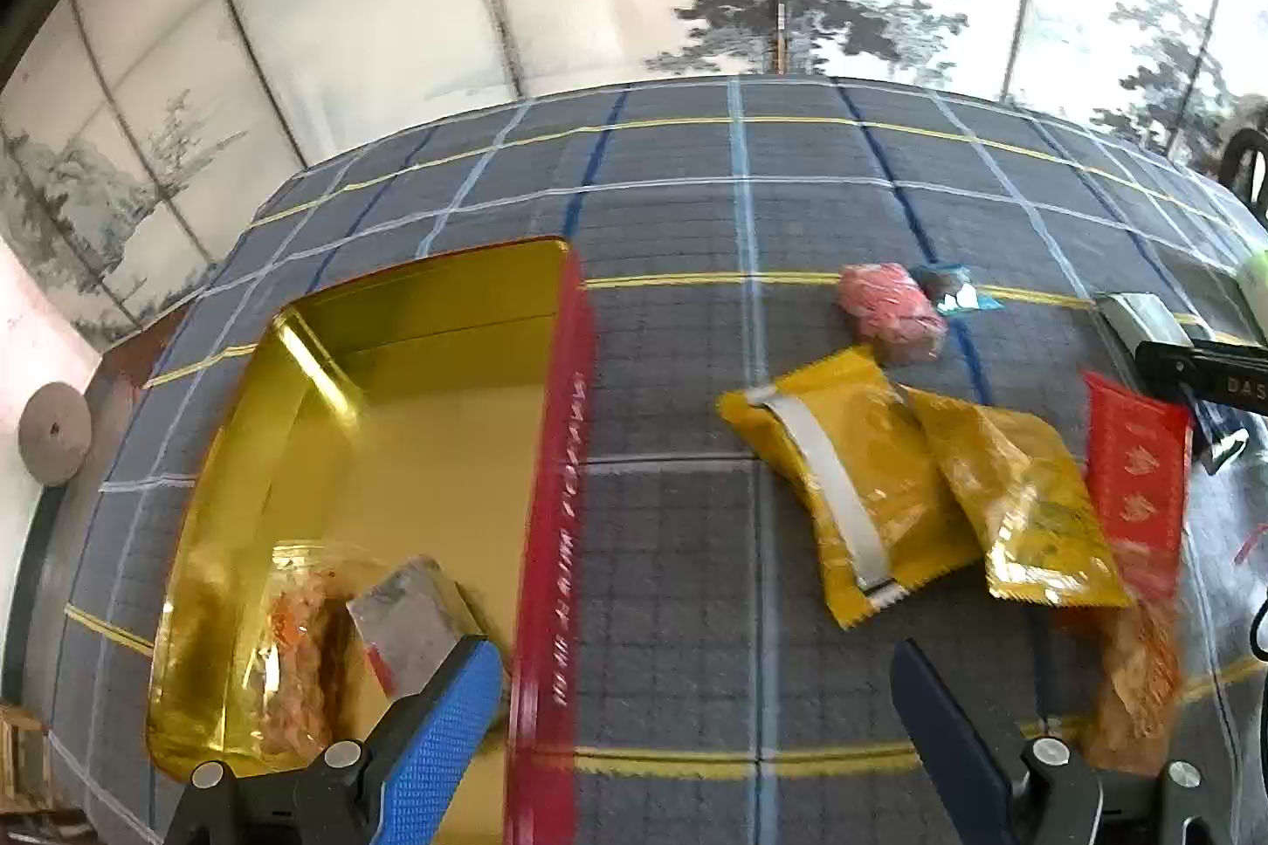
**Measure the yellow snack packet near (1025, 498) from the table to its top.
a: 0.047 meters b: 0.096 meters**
a

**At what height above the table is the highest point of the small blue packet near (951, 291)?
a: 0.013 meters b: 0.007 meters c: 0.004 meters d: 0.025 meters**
d

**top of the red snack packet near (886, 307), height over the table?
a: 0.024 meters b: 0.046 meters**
a

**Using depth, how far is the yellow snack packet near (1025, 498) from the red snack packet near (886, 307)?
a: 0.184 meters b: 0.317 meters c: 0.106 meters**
c

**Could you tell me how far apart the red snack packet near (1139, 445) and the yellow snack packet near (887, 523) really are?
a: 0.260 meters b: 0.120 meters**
b

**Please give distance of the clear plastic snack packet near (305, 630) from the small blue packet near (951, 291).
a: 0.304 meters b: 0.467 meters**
a

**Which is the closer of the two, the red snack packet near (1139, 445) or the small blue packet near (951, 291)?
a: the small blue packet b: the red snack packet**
b

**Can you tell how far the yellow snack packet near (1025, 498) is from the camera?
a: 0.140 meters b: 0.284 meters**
a

